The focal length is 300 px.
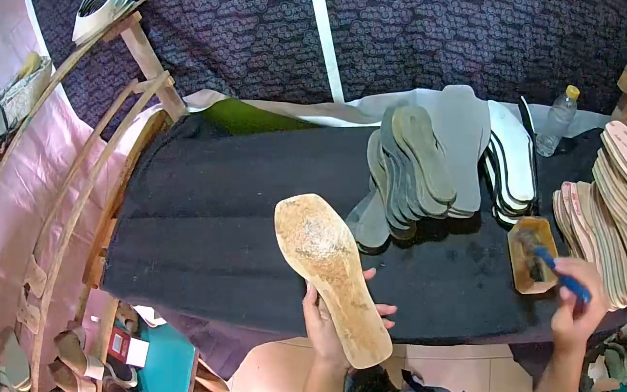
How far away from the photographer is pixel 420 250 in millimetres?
485

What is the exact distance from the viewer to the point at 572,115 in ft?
1.405

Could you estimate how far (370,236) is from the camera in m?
0.489

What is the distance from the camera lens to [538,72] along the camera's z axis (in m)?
0.580

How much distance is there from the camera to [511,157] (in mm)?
465

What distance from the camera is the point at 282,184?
0.670m

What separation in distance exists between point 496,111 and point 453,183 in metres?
0.266

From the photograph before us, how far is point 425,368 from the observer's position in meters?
1.066

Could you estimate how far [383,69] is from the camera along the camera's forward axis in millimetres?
735

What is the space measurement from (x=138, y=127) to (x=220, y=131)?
36.6 cm

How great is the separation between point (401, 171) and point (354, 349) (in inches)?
11.39

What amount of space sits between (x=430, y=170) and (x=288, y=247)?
262 mm

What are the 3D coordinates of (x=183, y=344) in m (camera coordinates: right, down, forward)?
(-0.421, 0.434, 0.770)

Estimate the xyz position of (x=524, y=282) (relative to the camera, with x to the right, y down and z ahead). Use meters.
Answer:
(0.327, 0.134, 0.364)

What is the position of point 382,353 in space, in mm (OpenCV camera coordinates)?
(79, 194, 321)

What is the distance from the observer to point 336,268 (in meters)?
0.350

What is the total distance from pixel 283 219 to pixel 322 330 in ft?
0.490

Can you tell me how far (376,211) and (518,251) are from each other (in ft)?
0.841
